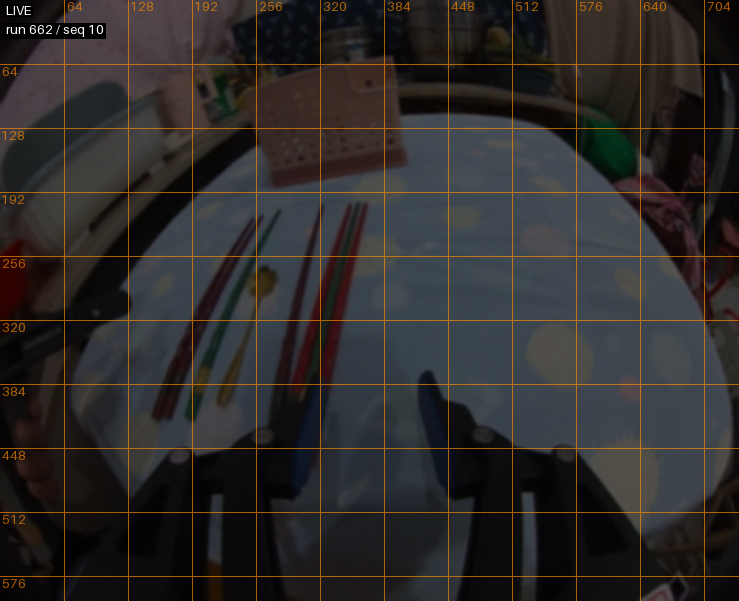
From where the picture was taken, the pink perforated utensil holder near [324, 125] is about 28.2 cm away.
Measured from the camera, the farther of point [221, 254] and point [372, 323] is point [221, 254].
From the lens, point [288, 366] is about 17.0 cm away.
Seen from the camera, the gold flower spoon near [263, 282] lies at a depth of 21.7 cm.
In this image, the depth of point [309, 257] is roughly 23.4 cm.
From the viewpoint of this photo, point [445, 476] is 7.0 cm away.
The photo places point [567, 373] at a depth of 13.5 cm.
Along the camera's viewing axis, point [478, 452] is 7.1 cm out.
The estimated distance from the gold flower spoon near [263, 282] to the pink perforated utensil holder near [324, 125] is 20.7 cm.
